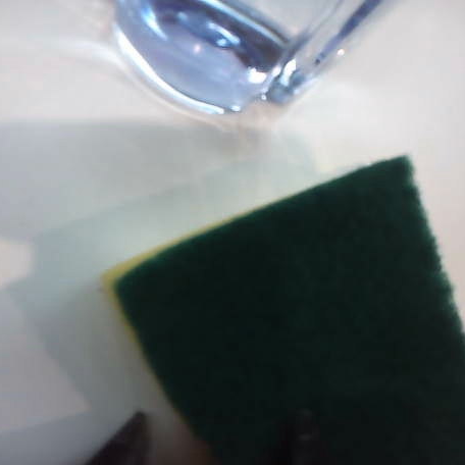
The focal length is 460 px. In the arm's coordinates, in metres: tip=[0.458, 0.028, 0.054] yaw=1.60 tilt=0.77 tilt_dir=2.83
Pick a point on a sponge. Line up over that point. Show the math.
Sponge: at (326, 337)
Going straight down, the gripper lands at: (209, 423)
Error right in the picture ~ 0.028 m
Error up in the picture ~ 0.020 m
Picture right, in the arm's axes = (cos(yaw), sin(yaw)) = (cos(1.60), sin(1.60)) = (-0.029, 1.000)
Picture up, in the arm's axes = (-sin(yaw), cos(yaw)) = (-1.000, -0.029)
Move = error right * picture right + error up * picture up = 0.028 * (-0.029, 1.000) + 0.020 * (-1.000, -0.029) = (-0.021, 0.027) m
Goal = tip + move = (0.458, 0.028) + (-0.021, 0.027) = (0.437, 0.055) m
Distance to move = sqrt((-0.021)**2 + 0.027**2) = 0.034 m
Lined up before moving (within 0.02 m)? 0.034 >= 0.02, so no
